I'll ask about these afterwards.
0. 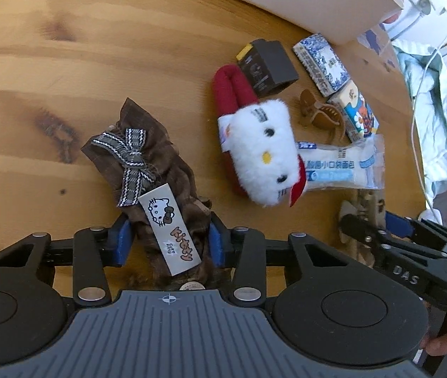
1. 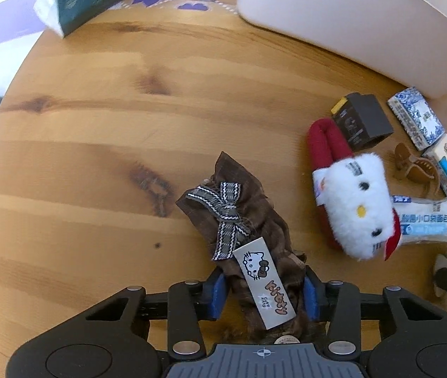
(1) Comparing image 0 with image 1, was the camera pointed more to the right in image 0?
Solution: Yes.
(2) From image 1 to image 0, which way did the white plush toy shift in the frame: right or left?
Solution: Left.
